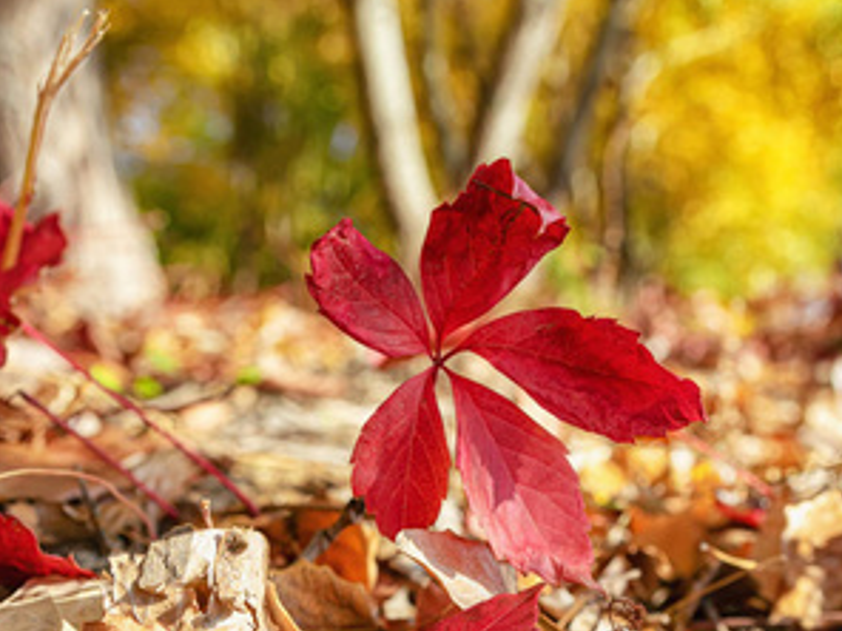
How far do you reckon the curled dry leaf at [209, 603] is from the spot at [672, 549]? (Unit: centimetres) 21.2 cm
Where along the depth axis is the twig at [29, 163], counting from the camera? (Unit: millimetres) 350 mm
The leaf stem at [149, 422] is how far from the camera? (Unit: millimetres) 370 mm
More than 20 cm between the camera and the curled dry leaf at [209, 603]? Yes
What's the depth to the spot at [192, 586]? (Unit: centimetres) 30.3 cm
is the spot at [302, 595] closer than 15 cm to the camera No
